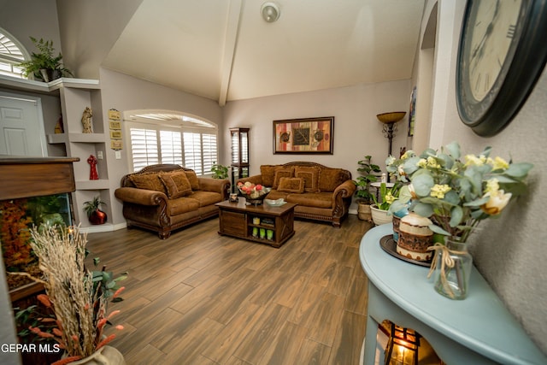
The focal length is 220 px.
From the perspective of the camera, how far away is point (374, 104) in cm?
420

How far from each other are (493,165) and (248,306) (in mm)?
1830

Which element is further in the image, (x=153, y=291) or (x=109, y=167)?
(x=109, y=167)

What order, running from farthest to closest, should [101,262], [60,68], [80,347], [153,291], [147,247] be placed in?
[60,68]
[147,247]
[101,262]
[153,291]
[80,347]

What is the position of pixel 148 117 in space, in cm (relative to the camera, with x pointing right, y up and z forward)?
(-232, 120, 407)

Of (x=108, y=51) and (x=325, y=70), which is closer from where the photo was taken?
(x=108, y=51)

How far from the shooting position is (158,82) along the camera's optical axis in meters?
4.17

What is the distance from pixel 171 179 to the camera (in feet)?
12.9

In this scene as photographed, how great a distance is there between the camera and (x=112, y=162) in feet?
11.9

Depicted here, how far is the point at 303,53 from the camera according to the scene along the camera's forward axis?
378 cm

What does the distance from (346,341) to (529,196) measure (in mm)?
1402

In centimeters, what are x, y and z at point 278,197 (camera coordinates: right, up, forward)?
(9, -29, 417)

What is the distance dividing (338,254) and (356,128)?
2689 millimetres

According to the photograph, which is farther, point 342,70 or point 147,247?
point 342,70

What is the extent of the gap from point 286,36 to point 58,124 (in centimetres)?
400

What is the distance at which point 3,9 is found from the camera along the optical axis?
3.22m

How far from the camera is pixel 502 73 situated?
637mm

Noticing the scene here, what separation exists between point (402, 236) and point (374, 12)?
3309 millimetres

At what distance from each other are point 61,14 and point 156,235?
395 centimetres

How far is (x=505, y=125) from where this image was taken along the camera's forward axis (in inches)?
27.6

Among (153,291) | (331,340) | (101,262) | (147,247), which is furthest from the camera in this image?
(147,247)

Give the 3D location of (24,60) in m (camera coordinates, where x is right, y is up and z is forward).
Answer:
(-3.91, 1.92, 3.45)

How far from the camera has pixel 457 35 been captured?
1.23m
